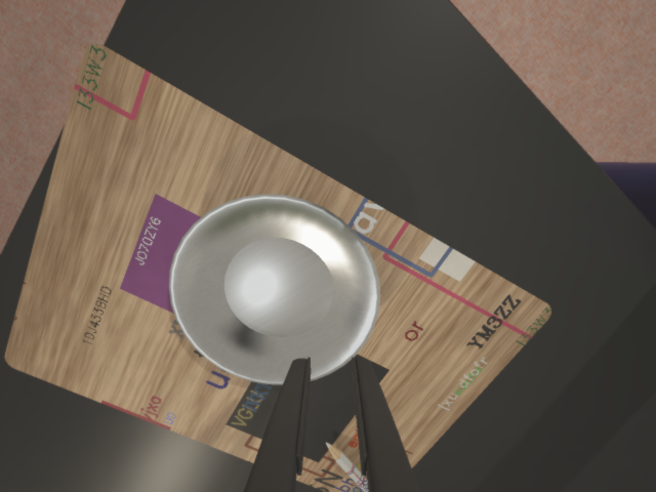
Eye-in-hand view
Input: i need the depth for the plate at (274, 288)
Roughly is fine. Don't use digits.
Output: two hundred ten millimetres
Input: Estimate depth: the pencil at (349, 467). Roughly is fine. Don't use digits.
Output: two hundred fifty-eight millimetres
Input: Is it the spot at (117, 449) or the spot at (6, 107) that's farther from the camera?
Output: the spot at (6, 107)
